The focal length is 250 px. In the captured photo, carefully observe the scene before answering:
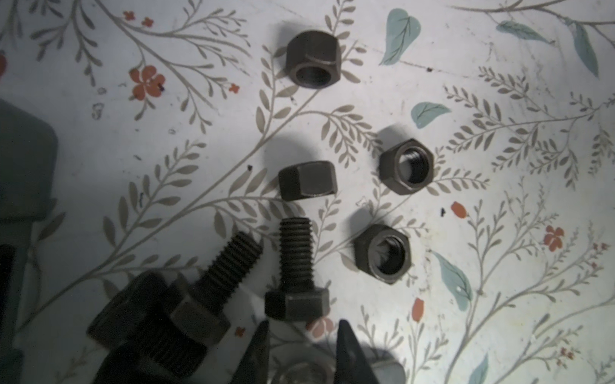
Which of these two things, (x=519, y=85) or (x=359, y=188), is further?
(x=519, y=85)

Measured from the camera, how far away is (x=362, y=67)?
0.122m

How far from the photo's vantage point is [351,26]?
122 mm

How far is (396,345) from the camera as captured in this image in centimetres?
11.6

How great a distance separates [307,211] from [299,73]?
0.054 meters

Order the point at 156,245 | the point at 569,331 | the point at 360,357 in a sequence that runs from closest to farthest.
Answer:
the point at 360,357
the point at 156,245
the point at 569,331

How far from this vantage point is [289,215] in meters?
0.108

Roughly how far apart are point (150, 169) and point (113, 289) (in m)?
0.043

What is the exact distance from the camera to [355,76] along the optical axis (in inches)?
4.74

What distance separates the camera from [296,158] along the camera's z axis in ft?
0.363

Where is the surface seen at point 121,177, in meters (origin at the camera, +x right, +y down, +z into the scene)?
(-0.070, -0.005, 0.094)

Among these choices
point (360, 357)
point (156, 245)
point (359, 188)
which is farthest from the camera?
point (359, 188)

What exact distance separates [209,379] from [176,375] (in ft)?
0.058

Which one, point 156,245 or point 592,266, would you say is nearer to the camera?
point 156,245

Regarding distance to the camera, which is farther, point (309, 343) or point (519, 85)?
point (519, 85)

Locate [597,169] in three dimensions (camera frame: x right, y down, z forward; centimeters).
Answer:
(17.4, -1.3, 15.6)

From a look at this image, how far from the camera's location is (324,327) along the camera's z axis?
0.109 metres

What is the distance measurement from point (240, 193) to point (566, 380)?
0.637 ft

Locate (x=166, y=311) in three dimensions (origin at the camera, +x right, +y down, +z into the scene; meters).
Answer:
(-0.044, 0.034, 0.078)

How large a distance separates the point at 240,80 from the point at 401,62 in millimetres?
79

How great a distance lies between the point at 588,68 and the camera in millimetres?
160

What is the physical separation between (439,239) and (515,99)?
0.089 m

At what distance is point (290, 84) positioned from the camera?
0.112 m
